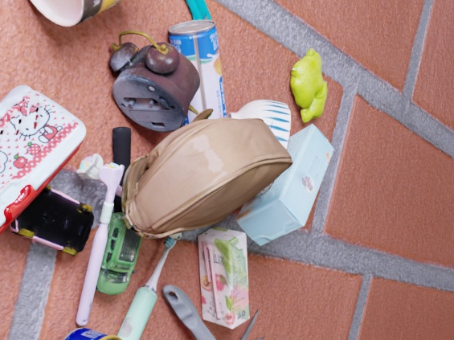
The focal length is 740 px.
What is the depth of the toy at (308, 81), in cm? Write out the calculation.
Edge pixels: (305, 53), (320, 116)
Physical span ≈ 9.2 cm
Span in the image = √((320 - 305)² + (116 - 53)²) = 65 px
Distance from the camera = focal length · physical span / span in the image = 740 · 9.2 / 65 = 104.7 cm
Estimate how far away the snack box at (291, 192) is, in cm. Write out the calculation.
Edge pixels: (325, 137), (254, 242)
Physical span ≈ 16.5 cm
Span in the image = √((325 - 254)² + (242 - 137)²) = 127 px
Distance from the camera = focal length · physical span / span in the image = 740 · 16.5 / 127 = 96.1 cm
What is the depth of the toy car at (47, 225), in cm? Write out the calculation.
Edge pixels: (20, 213), (87, 240)
Physical span ≈ 6.9 cm
Span in the image = √((87 - 20)² + (240 - 213)²) = 72 px
Distance from the camera = focal length · physical span / span in the image = 740 · 6.9 / 72 = 70.9 cm
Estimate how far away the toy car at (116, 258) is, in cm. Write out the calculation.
Edge pixels: (122, 213), (105, 294)
Physical span ≈ 8.8 cm
Span in the image = √((122 - 105)² + (294 - 213)²) = 83 px
Distance from the camera = focal length · physical span / span in the image = 740 · 8.8 / 83 = 78.5 cm
